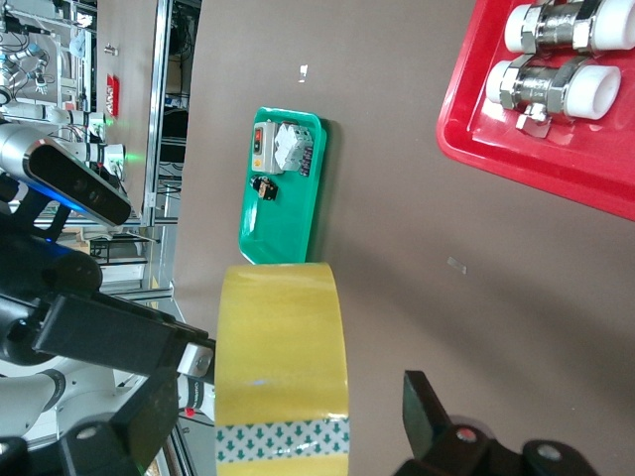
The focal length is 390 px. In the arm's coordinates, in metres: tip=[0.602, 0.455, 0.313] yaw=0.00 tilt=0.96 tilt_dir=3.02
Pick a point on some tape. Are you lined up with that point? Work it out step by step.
Tape: pixel (283, 358)
Going straight down, the gripper lands at: (294, 379)
Gap right in the image ~ 0.001 m
Gap up in the image ~ 0.010 m
Image right, in the arm's axes = (cos(yaw), sin(yaw)) = (cos(0.00), sin(0.00)) = (1.000, 0.000)
Image up, in the arm's axes = (-sin(yaw), cos(yaw)) = (0.000, 1.000)
Move = gap right * image right + gap up * image up = 0.001 * (1.000, 0.000) + 0.010 * (0.000, 1.000) = (0.001, 0.010) m
New position = tip + move = (0.602, 0.455) + (0.001, 0.010) = (0.603, 0.465) m
Distance to move = sqrt(0.001**2 + 0.010**2) = 0.010 m
Lined up (within 0.02 m)? 0.010 < 0.02, so yes
